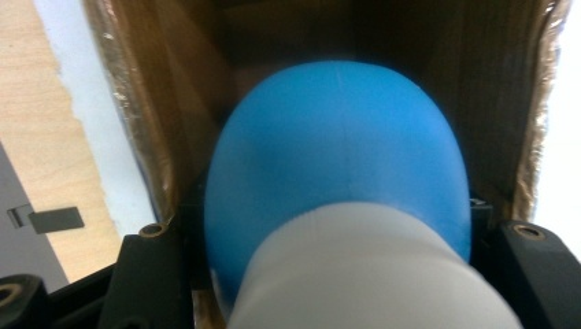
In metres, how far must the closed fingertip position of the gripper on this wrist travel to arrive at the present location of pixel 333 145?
0.04

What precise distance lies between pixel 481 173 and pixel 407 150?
0.93 inches

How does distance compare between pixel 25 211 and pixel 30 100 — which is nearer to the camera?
pixel 30 100

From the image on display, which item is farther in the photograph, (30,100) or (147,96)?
(30,100)

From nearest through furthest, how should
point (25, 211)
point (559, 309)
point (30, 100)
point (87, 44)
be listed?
point (559, 309)
point (87, 44)
point (30, 100)
point (25, 211)

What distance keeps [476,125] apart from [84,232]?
0.33 meters

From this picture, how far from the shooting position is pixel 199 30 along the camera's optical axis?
12.9 centimetres

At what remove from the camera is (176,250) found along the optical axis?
7.7 centimetres

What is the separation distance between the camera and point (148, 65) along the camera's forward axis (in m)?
0.07

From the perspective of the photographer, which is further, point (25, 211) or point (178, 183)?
point (25, 211)

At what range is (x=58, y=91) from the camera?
23.5cm

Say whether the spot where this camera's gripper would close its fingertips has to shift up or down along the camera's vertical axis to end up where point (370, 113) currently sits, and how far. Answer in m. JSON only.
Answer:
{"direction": "up", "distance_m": 0.021}

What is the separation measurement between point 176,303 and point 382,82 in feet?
0.25

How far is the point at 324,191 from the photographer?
0.248 feet

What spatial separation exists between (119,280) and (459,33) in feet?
0.39

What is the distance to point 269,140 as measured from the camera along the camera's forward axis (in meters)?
0.08

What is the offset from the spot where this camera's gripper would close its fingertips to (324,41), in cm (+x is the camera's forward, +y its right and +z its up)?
(10.6, 1.5, 9.8)

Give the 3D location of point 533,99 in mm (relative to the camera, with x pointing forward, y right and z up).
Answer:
(71, 58, 16)

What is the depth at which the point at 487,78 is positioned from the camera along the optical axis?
3.34 inches

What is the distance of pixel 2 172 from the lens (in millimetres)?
291

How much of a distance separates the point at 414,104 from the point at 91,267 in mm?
335

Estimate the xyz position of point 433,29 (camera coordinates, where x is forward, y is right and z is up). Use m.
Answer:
(0.110, 0.053, 0.051)

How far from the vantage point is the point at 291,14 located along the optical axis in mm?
213

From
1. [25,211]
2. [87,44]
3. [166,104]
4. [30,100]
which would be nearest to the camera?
[166,104]

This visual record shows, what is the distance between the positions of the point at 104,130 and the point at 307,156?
220mm

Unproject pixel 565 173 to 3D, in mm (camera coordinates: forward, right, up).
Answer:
(254, 236, -7)

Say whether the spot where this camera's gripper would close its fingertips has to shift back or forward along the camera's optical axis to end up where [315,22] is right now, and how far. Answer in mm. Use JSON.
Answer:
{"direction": "forward", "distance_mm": 102}
